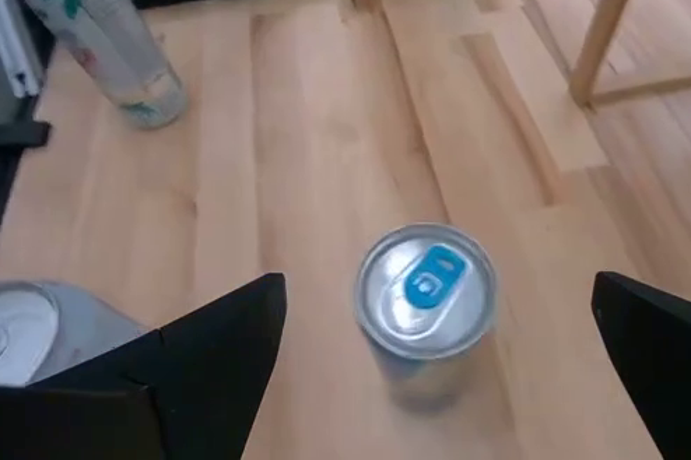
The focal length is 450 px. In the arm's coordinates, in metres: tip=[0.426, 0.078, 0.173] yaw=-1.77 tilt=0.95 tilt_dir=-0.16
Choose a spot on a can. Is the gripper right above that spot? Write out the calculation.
Can: pixel (425, 283)
Where the gripper would land: (441, 348)
Error right in the picture ≈ -0.005 m
Error up in the picture ≈ 0.024 m
Picture right, in the arm's axes = (cos(yaw), sin(yaw)) = (cos(-1.77), sin(-1.77)) = (-0.198, -0.980)
Picture up, in the arm's axes = (-sin(yaw), cos(yaw)) = (0.980, -0.198)
Move = error right * picture right + error up * picture up = -0.005 * (-0.198, -0.980) + 0.024 * (0.980, -0.198) = (0.025, 0.000) m
Goal = tip + move = (0.426, 0.078) + (0.025, 0.000) = (0.451, 0.078) m
Distance to move = sqrt(0.025^2 + 0.000^2) = 0.025 m
Lined up (within 0.02 m)? 0.025 >= 0.02, so no
